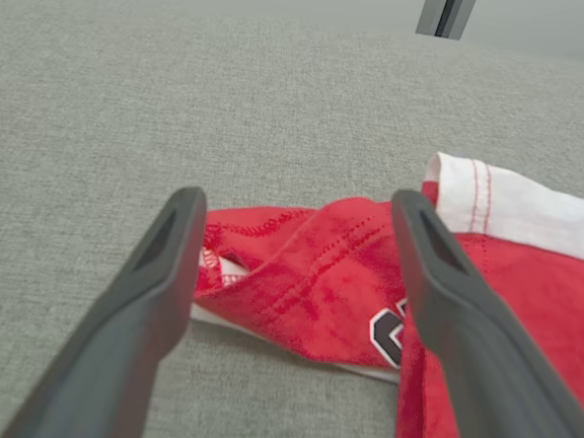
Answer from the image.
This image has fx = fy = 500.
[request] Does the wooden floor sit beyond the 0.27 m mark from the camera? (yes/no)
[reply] Not found
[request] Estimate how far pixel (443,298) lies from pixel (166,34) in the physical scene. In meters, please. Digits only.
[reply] 0.293
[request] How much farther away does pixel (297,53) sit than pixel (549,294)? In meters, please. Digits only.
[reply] 0.167
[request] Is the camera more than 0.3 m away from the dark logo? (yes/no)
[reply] No
